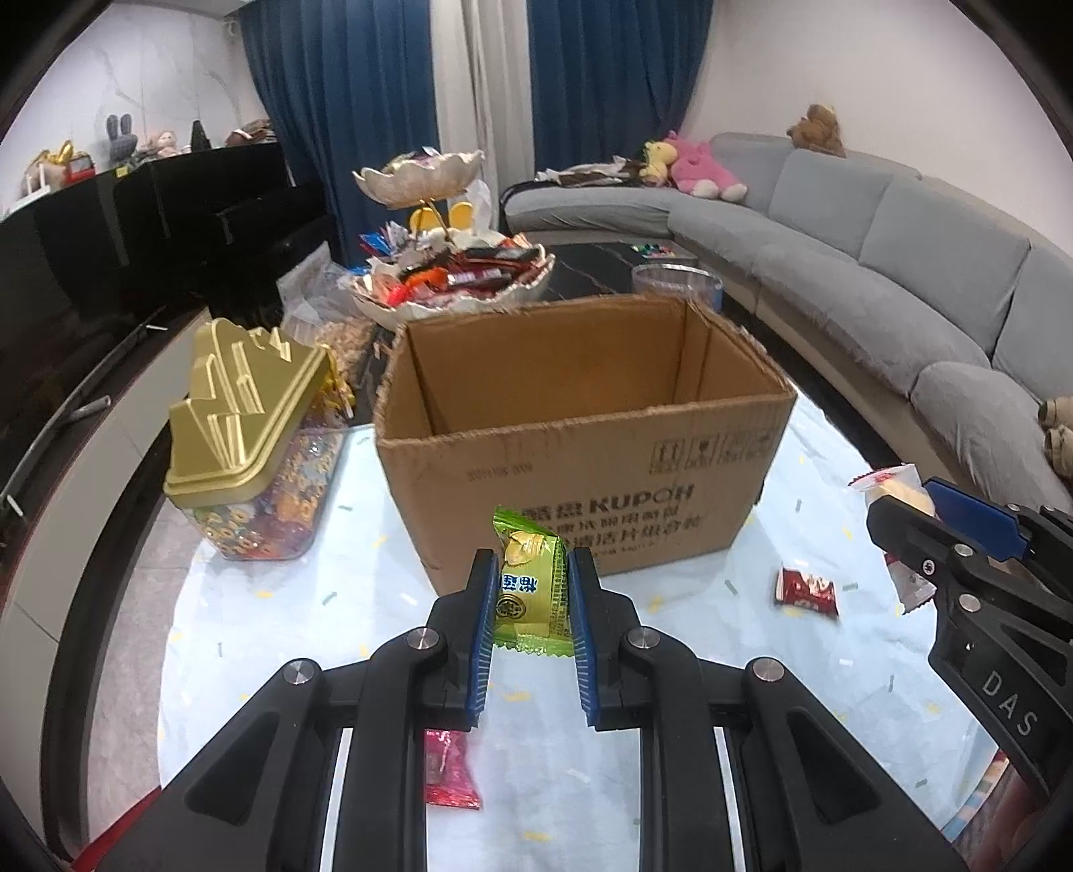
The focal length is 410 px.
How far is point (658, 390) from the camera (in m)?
0.357
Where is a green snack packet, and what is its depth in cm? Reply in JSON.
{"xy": [532, 591], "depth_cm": 11.0}
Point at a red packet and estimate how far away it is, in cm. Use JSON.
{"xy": [805, 591], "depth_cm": 24.5}
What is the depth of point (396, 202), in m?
0.475
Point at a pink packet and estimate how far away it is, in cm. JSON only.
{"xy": [451, 772], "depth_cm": 18.3}
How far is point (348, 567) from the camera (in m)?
0.307
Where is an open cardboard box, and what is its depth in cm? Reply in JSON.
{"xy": [577, 463], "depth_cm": 20.4}
